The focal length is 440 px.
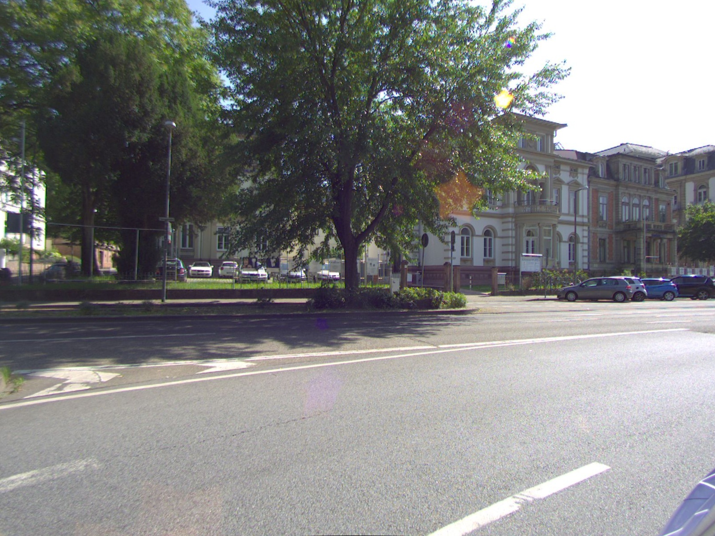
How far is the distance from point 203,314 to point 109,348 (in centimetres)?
539

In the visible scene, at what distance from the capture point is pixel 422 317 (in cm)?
1438

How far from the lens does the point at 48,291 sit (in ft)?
61.6

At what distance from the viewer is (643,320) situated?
1320cm

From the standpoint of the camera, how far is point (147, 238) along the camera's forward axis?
23.2 metres

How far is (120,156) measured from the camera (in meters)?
19.8

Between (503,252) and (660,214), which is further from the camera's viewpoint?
(660,214)

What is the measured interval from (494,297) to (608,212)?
24.6 metres

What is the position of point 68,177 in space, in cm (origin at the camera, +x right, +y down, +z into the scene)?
(-1509, -455, 2308)

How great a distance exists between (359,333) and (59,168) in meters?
21.8

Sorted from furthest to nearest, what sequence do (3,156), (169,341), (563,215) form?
1. (563,215)
2. (3,156)
3. (169,341)

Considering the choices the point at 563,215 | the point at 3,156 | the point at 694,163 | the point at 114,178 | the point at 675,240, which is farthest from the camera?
the point at 694,163

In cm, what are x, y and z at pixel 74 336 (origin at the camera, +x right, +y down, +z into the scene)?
(-611, 142, 961)

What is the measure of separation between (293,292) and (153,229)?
24.5 feet

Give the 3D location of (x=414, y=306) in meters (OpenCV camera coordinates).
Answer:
(2.15, 1.41, 16.72)

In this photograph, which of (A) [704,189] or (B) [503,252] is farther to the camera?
(A) [704,189]

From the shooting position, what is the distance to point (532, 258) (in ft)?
107

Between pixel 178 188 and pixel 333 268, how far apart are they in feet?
29.6

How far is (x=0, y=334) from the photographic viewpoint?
31.6 ft

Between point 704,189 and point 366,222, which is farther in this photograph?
point 704,189

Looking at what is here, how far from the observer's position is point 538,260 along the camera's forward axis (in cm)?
3224

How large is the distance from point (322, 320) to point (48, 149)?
61.1 ft

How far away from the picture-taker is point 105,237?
1365 inches
